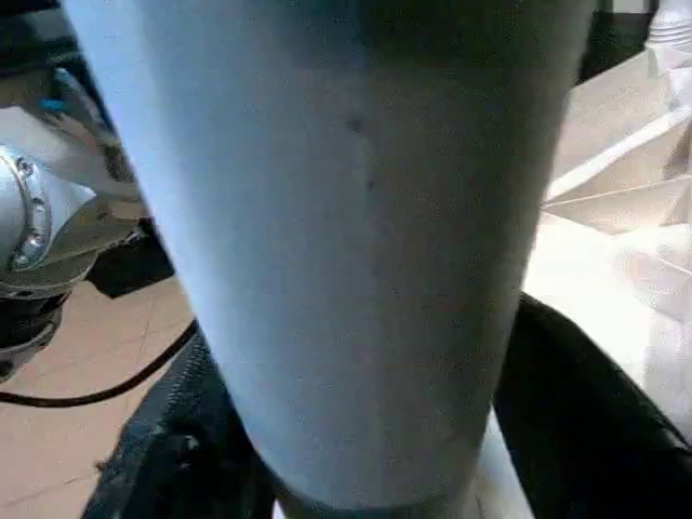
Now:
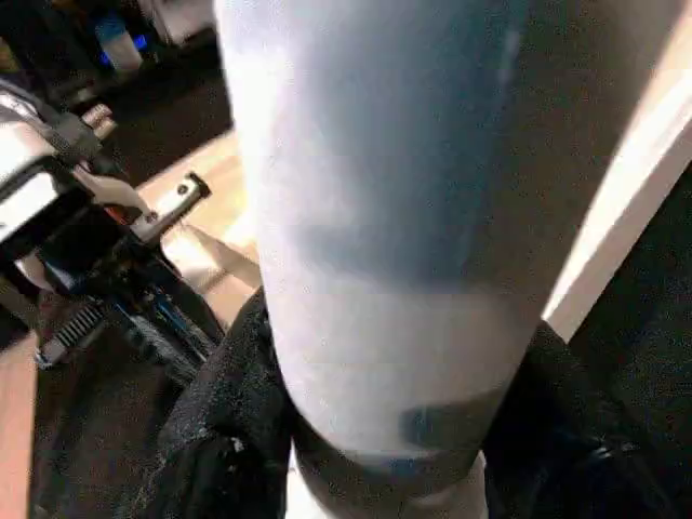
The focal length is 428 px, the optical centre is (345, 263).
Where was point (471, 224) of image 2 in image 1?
moved
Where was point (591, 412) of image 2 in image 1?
on the gripper
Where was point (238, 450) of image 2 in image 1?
on the gripper
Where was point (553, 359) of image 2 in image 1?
on the gripper
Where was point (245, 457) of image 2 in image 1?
on the gripper
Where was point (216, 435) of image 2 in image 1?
on the gripper
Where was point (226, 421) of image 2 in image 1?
on the gripper
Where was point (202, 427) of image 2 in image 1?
on the gripper
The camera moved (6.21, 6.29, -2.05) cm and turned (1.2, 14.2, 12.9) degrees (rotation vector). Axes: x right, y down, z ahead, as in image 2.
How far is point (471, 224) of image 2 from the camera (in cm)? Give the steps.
In image 1: it moved, so can't triangulate
Depth by eye ≈ 4.4 cm
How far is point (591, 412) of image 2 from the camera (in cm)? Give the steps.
In image 1: it moves with the camera, so can't triangulate
Depth by eye ≈ 6.8 cm
